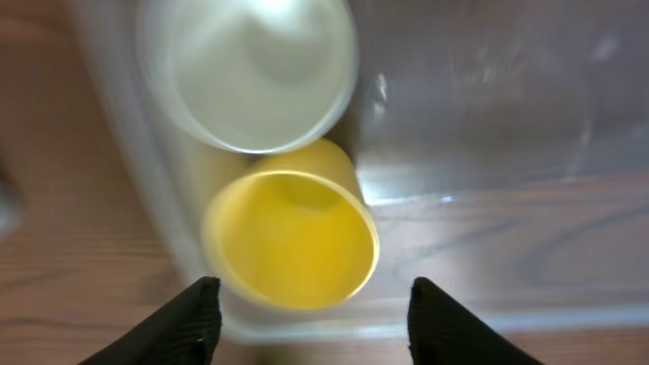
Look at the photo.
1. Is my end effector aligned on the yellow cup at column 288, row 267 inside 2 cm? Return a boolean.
false
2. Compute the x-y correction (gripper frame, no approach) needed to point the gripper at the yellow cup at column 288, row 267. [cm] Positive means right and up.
[-1.0, -5.1]
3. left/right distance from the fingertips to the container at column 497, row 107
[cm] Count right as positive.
+11.2
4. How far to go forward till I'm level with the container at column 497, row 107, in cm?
12.9
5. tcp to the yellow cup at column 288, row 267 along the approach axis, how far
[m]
0.069
